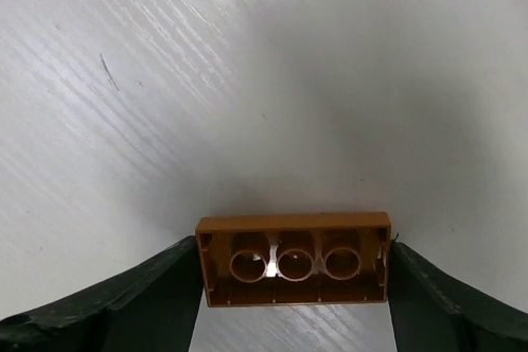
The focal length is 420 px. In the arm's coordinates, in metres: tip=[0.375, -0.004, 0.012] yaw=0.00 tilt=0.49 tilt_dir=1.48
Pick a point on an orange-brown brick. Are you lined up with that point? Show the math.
Orange-brown brick: pixel (295, 260)
Going straight down, the gripper lands at: (292, 248)
Offset right in the picture ≈ 0.000 m
Offset up in the picture ≈ -0.003 m
Picture right, in the arm's axes = (cos(yaw), sin(yaw)) = (cos(0.00), sin(0.00)) = (1.000, 0.000)
Picture up, in the arm's axes = (-sin(yaw), cos(yaw)) = (0.000, 1.000)
Move = offset right * picture right + offset up * picture up = 0.000 * (1.000, 0.000) + (-0.003) * (0.000, 1.000) = (0.000, -0.003) m
Goal = tip + move = (0.375, -0.004) + (0.000, -0.003) = (0.375, -0.007) m
Distance to move = sqrt(0.000^2 + (-0.003)^2) = 0.003 m
Lined up (within 0.02 m)? 0.003 < 0.02, so yes
